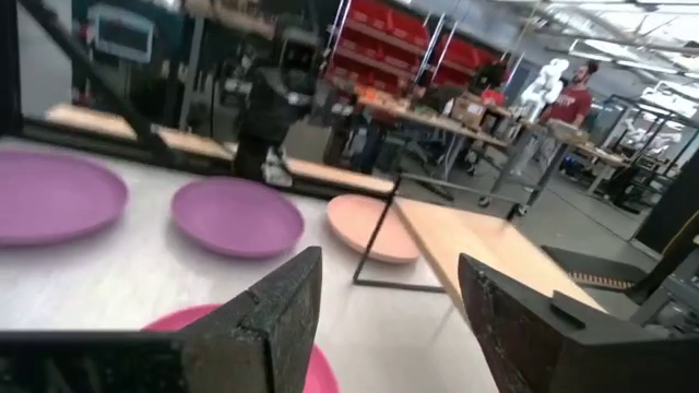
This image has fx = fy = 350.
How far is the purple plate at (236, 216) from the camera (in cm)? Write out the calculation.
Actual span ≈ 18.3 cm
Edge pixels: (173, 201), (301, 233)
Apparent span = √((301 - 173)² + (233 - 201)²) = 132 px
Distance = focal length · actual span / apparent span = 350 · 18.3 / 132 = 48.5 cm
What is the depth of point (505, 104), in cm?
376.3
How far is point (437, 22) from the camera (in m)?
4.090
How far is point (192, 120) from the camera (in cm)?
262.8
